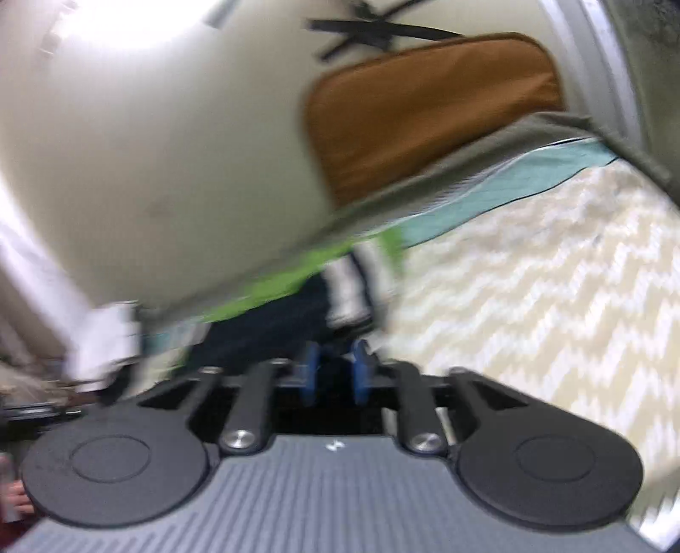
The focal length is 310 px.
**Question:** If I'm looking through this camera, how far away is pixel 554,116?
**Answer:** It's roughly 295 millimetres from the lens.

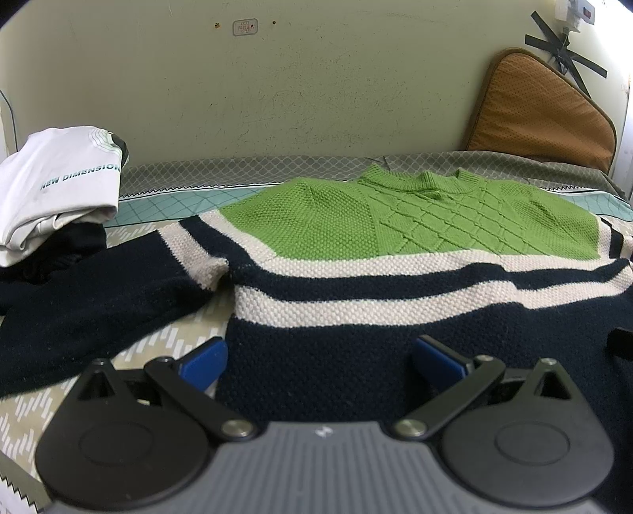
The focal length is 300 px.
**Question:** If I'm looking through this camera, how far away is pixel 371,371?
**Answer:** It's roughly 132 millimetres from the lens.

